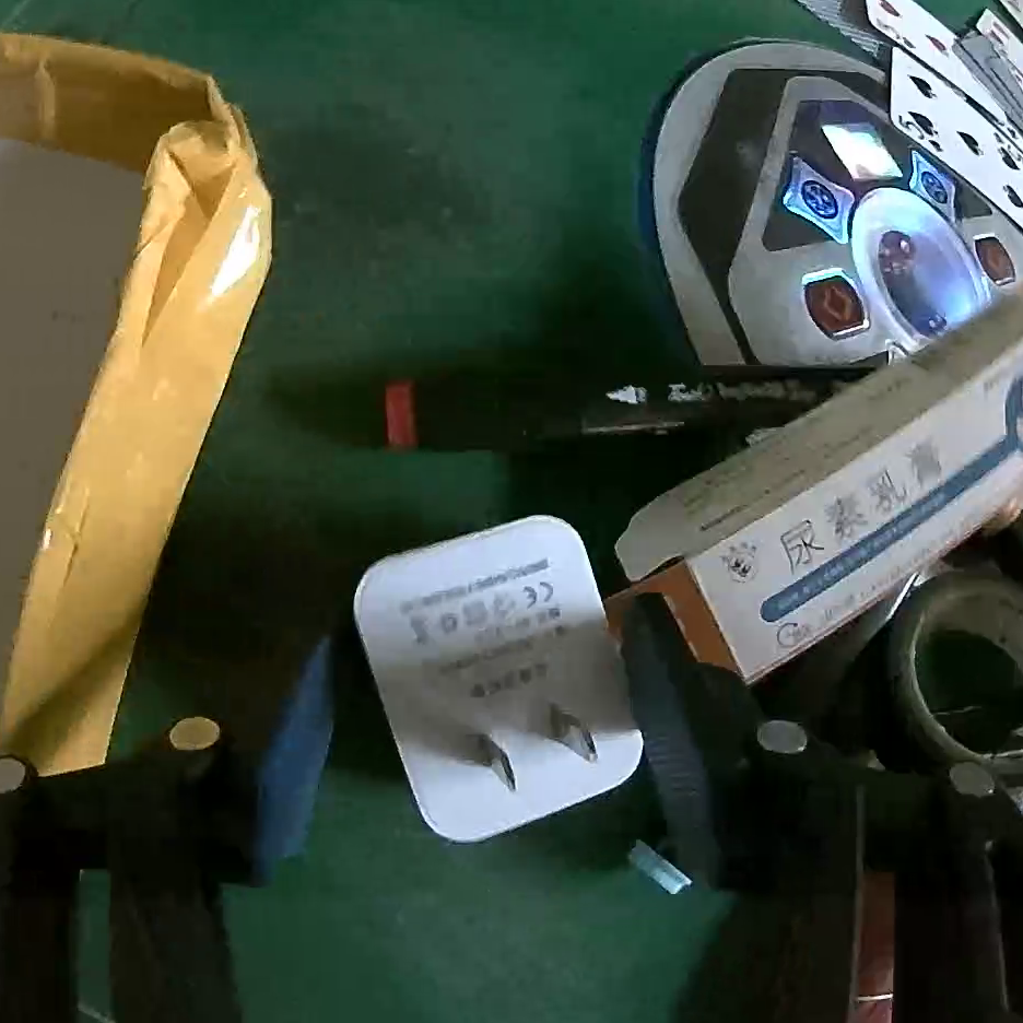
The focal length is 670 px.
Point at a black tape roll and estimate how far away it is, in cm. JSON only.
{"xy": [990, 677], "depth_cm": 12.7}
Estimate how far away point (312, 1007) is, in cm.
10.7
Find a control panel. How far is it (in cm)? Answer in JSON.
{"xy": [854, 228], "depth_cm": 17.3}
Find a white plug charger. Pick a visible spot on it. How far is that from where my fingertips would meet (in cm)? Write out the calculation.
Where the fingertips would meet: pixel (483, 626), depth ≈ 13.1 cm
White plug charger: pixel (493, 666), depth ≈ 9.6 cm
Forward = object depth - fingertip depth = 9.6 - 13.1 = -3.5 cm
Right of the fingertips ≈ 0.2 cm
Down from the fingertips ≈ -0.3 cm
Straight-line distance = sqrt(forward^2 + right^2 + down^2) = sqrt((-3.5)^2 + 0.2^2 + (-0.3)^2) = 3.5 cm
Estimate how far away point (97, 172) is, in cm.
13.9
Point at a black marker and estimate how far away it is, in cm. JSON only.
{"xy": [602, 409], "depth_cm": 13.1}
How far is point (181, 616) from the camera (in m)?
0.125
